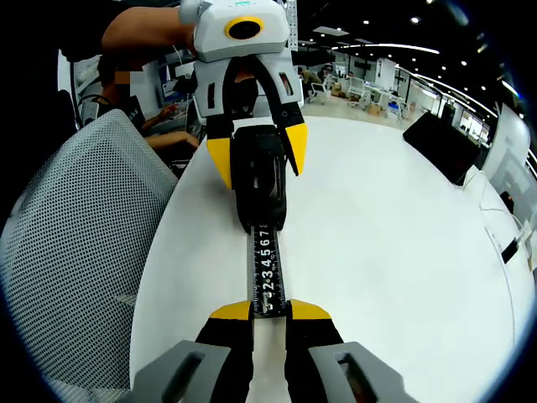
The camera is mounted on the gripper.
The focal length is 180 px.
- the black numbered blade, width
- 22 mm.
